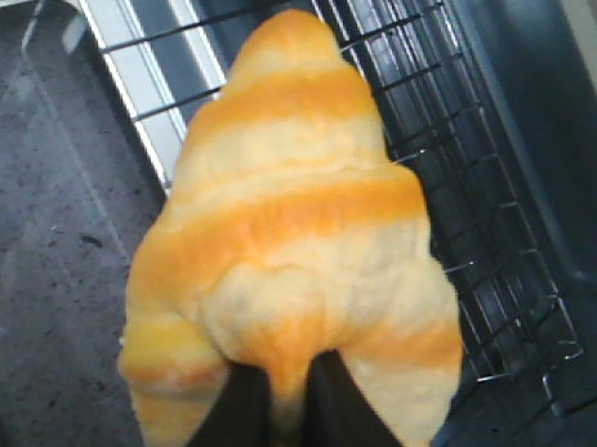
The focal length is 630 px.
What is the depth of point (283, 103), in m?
0.12
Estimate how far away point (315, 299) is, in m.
0.11
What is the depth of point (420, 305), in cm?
12.1
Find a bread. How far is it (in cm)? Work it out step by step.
Location: (283, 254)
Edge pixels: (124, 337), (428, 234)
Span in pixels = √((428 − 124)² + (337 − 234)²) = 321 px
True span ≈ 6.3 cm
Distance = focal length × true span / span in pixels = 630 × 6.3 / 321 = 12.4 cm
